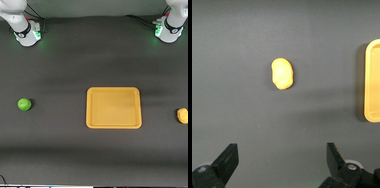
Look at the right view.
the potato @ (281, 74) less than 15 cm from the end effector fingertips No.
